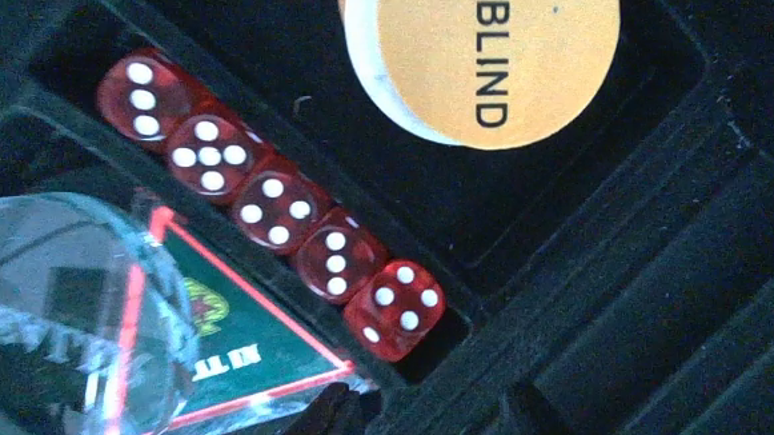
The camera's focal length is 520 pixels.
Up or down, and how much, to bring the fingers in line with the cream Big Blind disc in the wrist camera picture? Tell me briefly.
Should be 6.5 cm up.
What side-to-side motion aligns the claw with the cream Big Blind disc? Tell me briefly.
Should be 0.9 cm to the right.
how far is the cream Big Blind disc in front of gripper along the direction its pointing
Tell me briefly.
3.5 cm from the fingertips.
